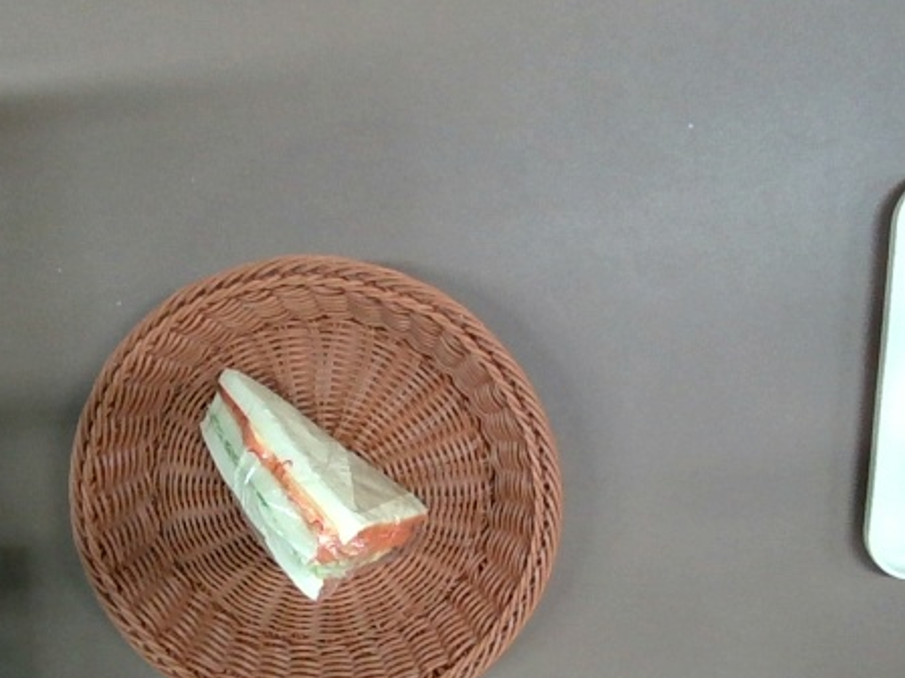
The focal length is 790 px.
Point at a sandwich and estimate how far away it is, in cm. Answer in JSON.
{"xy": [308, 483], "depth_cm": 41.2}
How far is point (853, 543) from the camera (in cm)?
52.5
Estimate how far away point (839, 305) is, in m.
0.494
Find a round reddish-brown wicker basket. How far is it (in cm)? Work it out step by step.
Pixel: (162, 600)
Endpoints: (69, 493), (560, 493)
Span in pixels = 560 - 69 = 491 px
Real span ≈ 29.0 cm
Depth = focal length · real span / span in pixels = 790 · 29.0 / 491 = 46.7 cm
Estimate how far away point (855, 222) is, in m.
0.484
